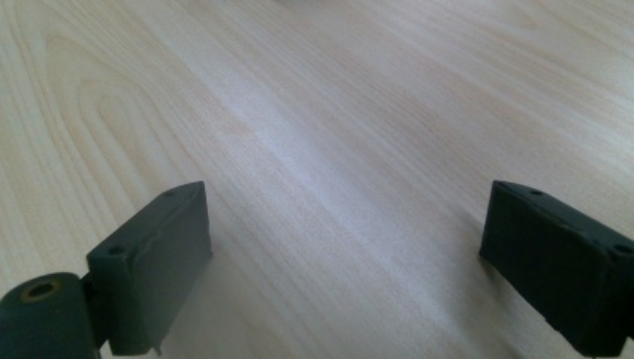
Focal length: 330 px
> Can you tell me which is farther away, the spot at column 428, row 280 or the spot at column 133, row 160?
Comparing the spot at column 428, row 280 with the spot at column 133, row 160, the object at greater depth is the spot at column 133, row 160.
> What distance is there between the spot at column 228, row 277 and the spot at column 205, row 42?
The straight-line distance between the spot at column 228, row 277 and the spot at column 205, row 42 is 4.1in.
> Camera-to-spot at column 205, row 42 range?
Measured from the camera, the spot at column 205, row 42 is 5.7in away.
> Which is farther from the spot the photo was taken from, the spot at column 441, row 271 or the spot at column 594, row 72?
Checking the spot at column 441, row 271 against the spot at column 594, row 72, the farther from the camera turns out to be the spot at column 594, row 72.
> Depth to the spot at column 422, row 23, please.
Relative to the camera, the spot at column 422, row 23 sits at a depth of 5.9in.
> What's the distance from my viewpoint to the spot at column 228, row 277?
The spot at column 228, row 277 appears at a camera distance of 3.8in.
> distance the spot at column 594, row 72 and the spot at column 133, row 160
The Euclidean distance from the spot at column 594, row 72 to the spot at column 133, row 160 measures 7.3in.
